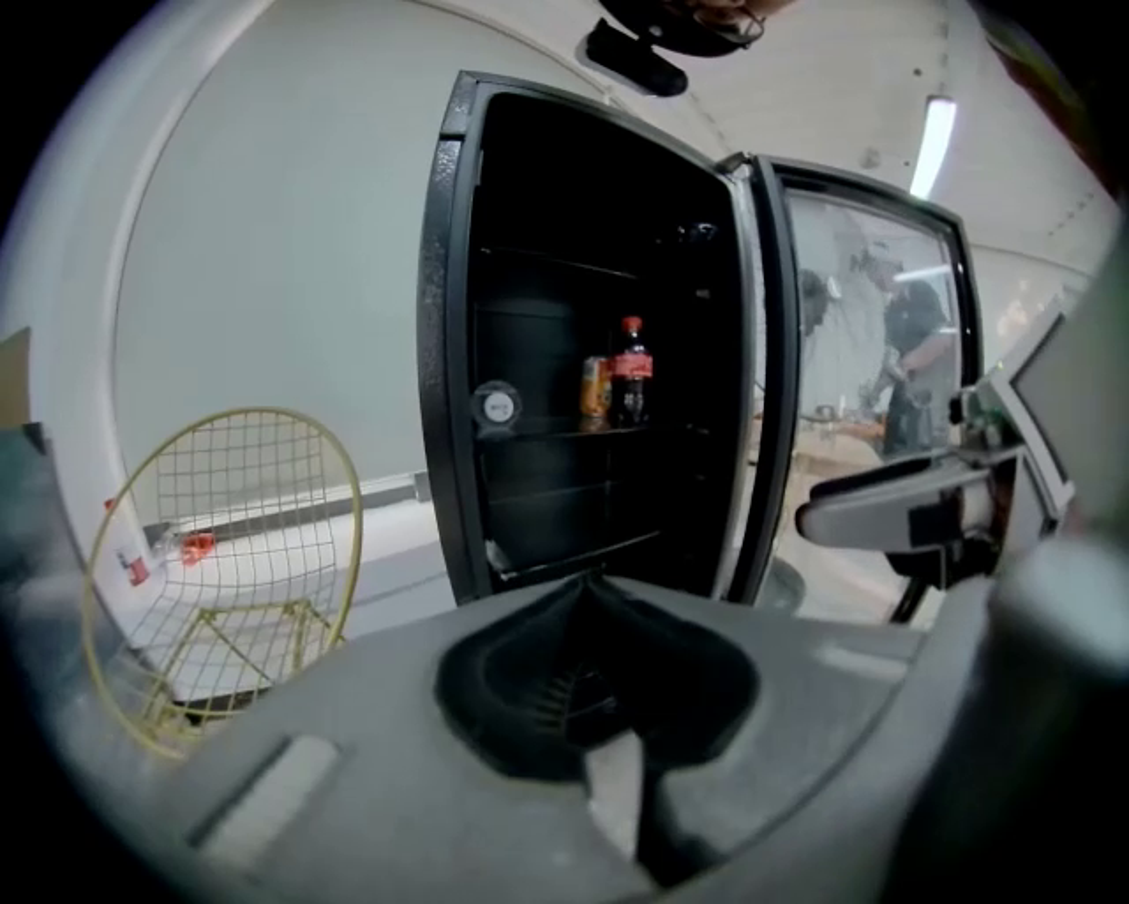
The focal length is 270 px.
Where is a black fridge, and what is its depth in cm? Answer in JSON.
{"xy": [667, 226], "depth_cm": 33.8}
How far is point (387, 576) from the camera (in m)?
0.515
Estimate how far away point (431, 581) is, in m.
0.594
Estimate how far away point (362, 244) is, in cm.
50.6
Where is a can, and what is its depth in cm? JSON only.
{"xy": [597, 375], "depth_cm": 47.1}
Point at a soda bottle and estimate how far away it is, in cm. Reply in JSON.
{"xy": [632, 368], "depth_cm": 37.6}
